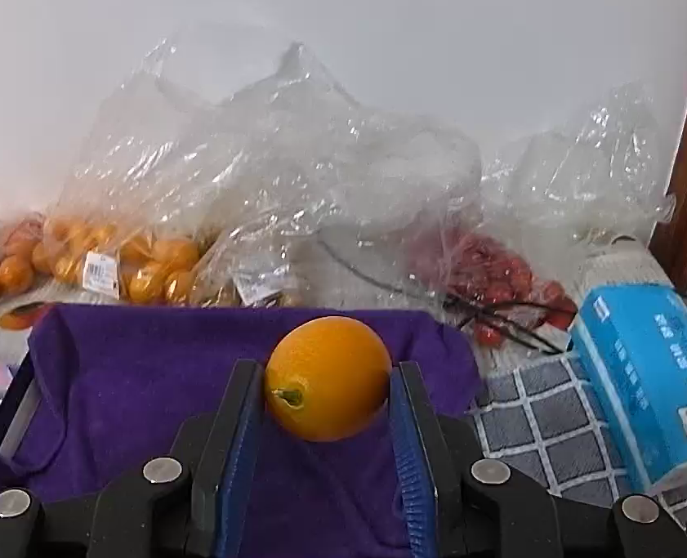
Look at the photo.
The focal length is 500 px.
Find a purple cloth and give the pixel.
[154, 387]
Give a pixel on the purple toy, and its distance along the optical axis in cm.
I can't tell, because I don't see any purple toy.
Is a blue tissue pack visible?
yes
